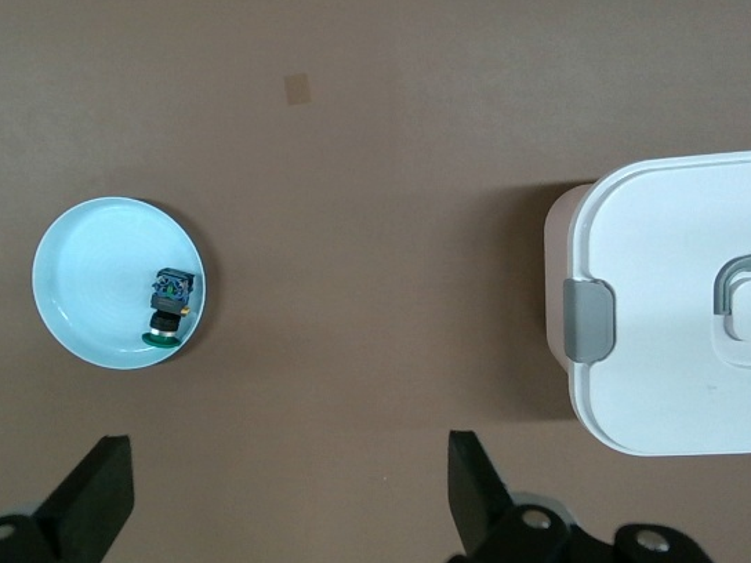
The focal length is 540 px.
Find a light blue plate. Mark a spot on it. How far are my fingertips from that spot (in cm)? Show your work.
Where the fingertips would meet: at (293, 442), depth ~ 16.4 cm
Light blue plate: at (100, 255), depth ~ 57.3 cm
Ahead = object depth - fingertip depth = 57.3 - 16.4 = 40.9 cm
Right of the fingertips ~ -23.4 cm
Down from the fingertips ~ -4.6 cm
Straight-line distance = sqrt(ahead**2 + right**2 + down**2) = sqrt(40.9**2 + (-23.4)**2 + (-4.6)**2) = 47.3 cm
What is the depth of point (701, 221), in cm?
39.7
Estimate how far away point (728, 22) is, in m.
0.518
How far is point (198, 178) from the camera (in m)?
0.559
